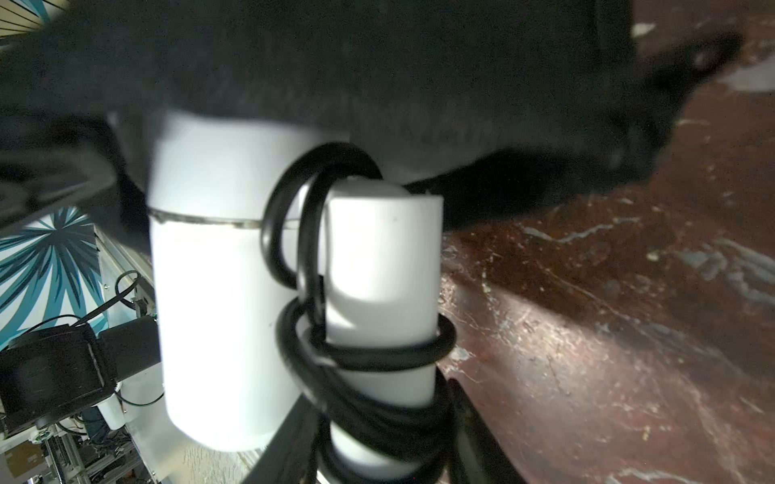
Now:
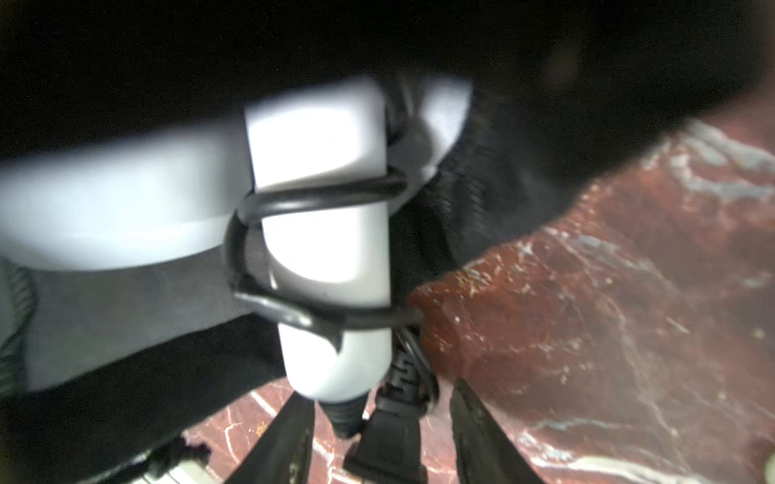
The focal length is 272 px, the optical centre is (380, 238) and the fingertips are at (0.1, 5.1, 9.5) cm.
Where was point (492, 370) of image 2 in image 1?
[578, 420]
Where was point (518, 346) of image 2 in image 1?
[601, 403]
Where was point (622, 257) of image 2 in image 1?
[691, 344]
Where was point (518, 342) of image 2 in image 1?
[601, 400]
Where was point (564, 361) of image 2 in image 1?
[645, 421]
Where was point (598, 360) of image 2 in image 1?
[675, 424]
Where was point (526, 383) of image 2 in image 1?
[610, 434]
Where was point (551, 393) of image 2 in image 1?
[634, 445]
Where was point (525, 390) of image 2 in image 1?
[609, 440]
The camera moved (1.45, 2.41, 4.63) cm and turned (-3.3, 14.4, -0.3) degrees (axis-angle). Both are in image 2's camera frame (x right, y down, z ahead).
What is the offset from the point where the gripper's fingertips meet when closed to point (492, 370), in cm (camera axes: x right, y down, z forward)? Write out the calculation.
Same point in image 1: (578, 420)
Lens distortion: small
Corrected for the turn = (578, 420) rotated by (3.3, -14.4, 0.3) degrees = (483, 378)
Shift in x = 483 − 492 = -9 px, too small to triangulate
Estimated depth ≈ 9.7 cm
Right of the camera ≈ 4.0 cm
Down from the camera ≈ 4.4 cm
Offset = (right, down, depth) − fingertips = (4.0, 4.4, 9.7) − (0.1, 5.1, 9.5) = (3.9, -0.7, 0.2) cm
Would the fingertips close on that exact spot? maybe
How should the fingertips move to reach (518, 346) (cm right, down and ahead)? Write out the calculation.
Same point in image 1: (601, 403)
Lens distortion: small
Corrected for the turn = (601, 403) rotated by (3.3, -14.4, 0.3) degrees = (500, 362)
Shift in x = 500 − 518 = -18 px
Pixels from centre = 500 − 380 = 120 px
Depth = (focal length × move right − pixels from centre × move ahead) ÷ shift = (272 × 1.45 − 120 × 4.63) ÷ (-18) = (394.4 − 555.6) ÷ (-18) = -161.2 ÷ (-18) = 9.0 cm
Right of the camera ≈ 4.6 cm
Down from the camera ≈ 3.3 cm
Offset = (right, down, depth) − fingertips = (4.6, 3.3, 9.0) − (0.1, 5.1, 9.5) = (4.5, -1.8, -0.5) cm
Would the fingertips close on that exact spot? maybe
